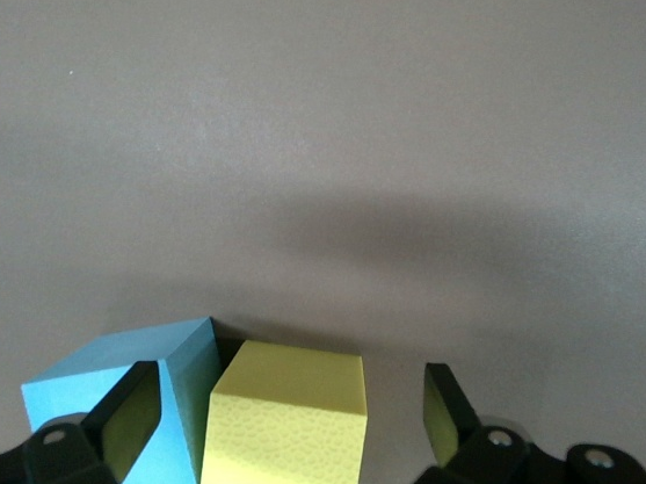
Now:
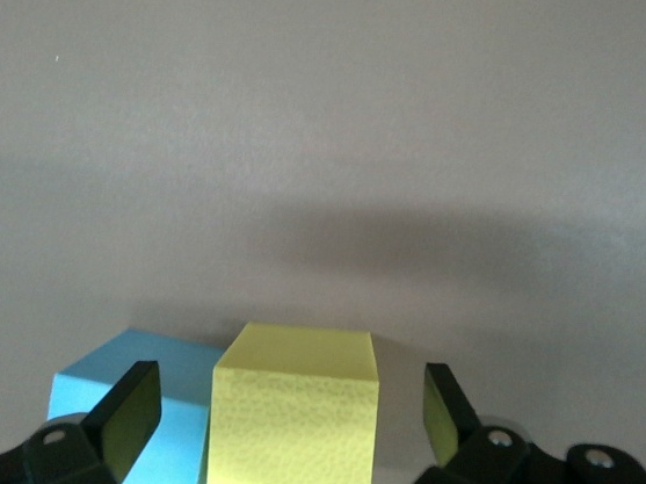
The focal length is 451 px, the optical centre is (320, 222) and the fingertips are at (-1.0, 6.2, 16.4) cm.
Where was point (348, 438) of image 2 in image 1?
[335, 466]
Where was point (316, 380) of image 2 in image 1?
[307, 410]
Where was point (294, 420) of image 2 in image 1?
[284, 447]
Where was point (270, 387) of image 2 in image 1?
[264, 414]
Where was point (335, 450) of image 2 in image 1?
[322, 477]
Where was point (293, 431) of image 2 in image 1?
[283, 457]
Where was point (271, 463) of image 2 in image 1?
out of view
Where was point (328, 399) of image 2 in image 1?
[319, 429]
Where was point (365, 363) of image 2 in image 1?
[356, 396]
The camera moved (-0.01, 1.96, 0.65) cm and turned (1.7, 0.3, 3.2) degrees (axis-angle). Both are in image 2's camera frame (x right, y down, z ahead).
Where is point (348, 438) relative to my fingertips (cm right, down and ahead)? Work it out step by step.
Same point in image 1: (335, 466)
Lens distortion: small
Corrected for the turn = (335, 466) rotated by (-1.7, -0.3, -3.2) degrees = (347, 482)
Parallax in y = 482 - 438 = 44 px
Pixels from centre = 482 - 222 = 260 px
Depth = (focal length * move down - pixels from centre * move ahead) / parallax = (451 * 1.96 - 260 * 0.65) / 44 = (883.96 - 169) / 44 = 714.96 / 44 = 16.2 cm
Right of the camera = (x - centre x) * depth / focal length = (348 - 320) * 16.2 / 451 = 1.0 cm
Down from the camera = (y - centre y) * depth / focal length = (438 - 222) * 16.2 / 451 = 7.8 cm
Offset = (right, down, depth) - fingertips = (1.0, 7.8, 16.2) - (-1.0, 6.2, 16.4) = (2.0, 1.6, -0.2) cm
Is that point where the fingertips would close? maybe
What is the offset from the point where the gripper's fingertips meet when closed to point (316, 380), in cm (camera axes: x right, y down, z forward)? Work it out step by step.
Same point in image 1: (307, 410)
Lens distortion: small
Corrected for the turn = (307, 410) rotated by (-1.7, -0.3, -3.2) degrees = (315, 426)
Parallax in y = 426 - 380 = 46 px
Pixels from centre = 426 - 222 = 204 px
Depth = (focal length * move down - pixels from centre * move ahead) / parallax = (451 * 1.96 - 204 * 0.65) / 46 = (883.96 - 132.6) / 46 = 751.36 / 46 = 16.3 cm
Right of the camera = (x - centre x) * depth / focal length = (316 - 320) * 16.3 / 451 = -0.1 cm
Down from the camera = (y - centre y) * depth / focal length = (380 - 222) * 16.3 / 451 = 5.7 cm
Offset = (right, down, depth) - fingertips = (-0.1, 5.7, 16.3) - (-1.0, 6.2, 16.4) = (0.9, -0.5, -0.1) cm
Is that point where the fingertips would close? yes
